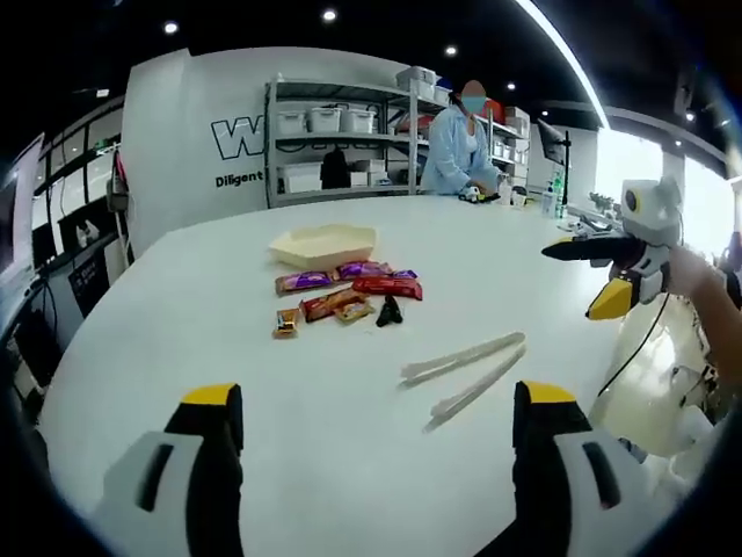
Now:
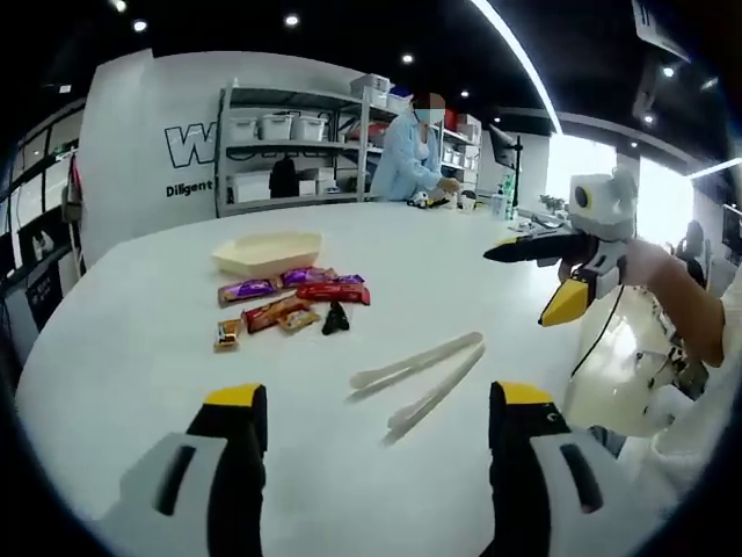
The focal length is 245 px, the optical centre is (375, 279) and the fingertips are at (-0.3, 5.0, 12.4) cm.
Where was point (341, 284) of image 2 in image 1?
[395, 279]
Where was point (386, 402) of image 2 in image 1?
[432, 391]
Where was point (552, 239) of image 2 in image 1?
[604, 241]
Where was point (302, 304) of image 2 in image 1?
[358, 297]
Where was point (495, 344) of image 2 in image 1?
[537, 344]
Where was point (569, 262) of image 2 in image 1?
[620, 265]
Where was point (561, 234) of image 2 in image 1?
[613, 237]
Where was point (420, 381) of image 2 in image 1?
[465, 375]
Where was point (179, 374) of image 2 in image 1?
[237, 358]
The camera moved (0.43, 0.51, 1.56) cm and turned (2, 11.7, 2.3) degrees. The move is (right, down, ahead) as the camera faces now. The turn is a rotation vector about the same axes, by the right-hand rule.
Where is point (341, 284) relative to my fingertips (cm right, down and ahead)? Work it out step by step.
Match in image 1: (395, 279)
Lens distortion: small
With the camera's turn undone = (395, 279) rotated by (-2, -11.7, -2.3) degrees = (345, 288)
Shift in x = 345 − 341 = 4 px, too small to triangulate
Estimated depth ≈ 31.7 cm
Right of the camera = (x − centre x) × depth ÷ focal length = (341 − 375) × 31.7 ÷ 245 = -4.4 cm
Down from the camera = (y − centre y) × depth ÷ focal length = (284 − 279) × 31.7 ÷ 245 = 0.6 cm
Offset = (right, down, depth) − fingertips = (-4.4, 0.6, 31.7) − (-0.3, 5.0, 12.4) = (-4.1, -4.4, 19.3) cm
Between the fingers? no
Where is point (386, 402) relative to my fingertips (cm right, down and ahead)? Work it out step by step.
Match in image 1: (432, 391)
Lens distortion: small
With the camera's turn undone = (432, 391) rotated by (-2, -11.7, -2.3) degrees = (386, 397)
Shift in y = 397 − 402 = -5 px, too small to triangulate
Estimated depth ≈ 16.6 cm
Right of the camera ≈ 0.8 cm
Down from the camera ≈ 9.1 cm
Offset = (right, down, depth) − fingertips = (0.8, 9.1, 16.6) − (-0.3, 5.0, 12.4) = (1.1, 4.1, 4.2) cm
Between the fingers? no
